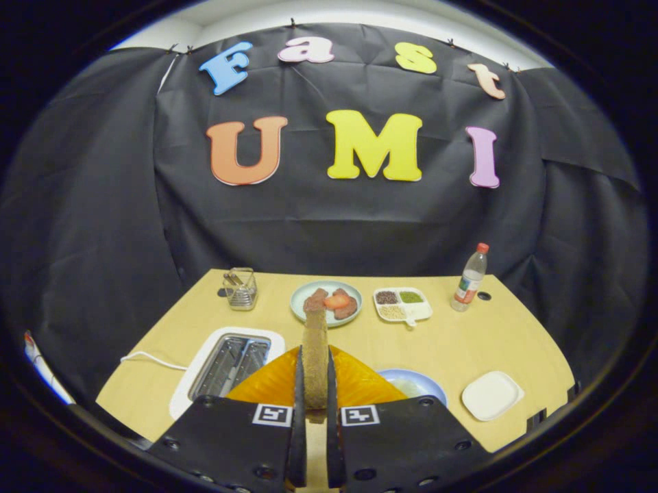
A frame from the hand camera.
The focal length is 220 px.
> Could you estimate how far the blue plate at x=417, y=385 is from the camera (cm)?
Around 32 cm.
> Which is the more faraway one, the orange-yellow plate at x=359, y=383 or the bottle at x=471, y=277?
The more distant is the bottle.
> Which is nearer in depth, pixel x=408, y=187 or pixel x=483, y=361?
Pixel x=483, y=361, I think.
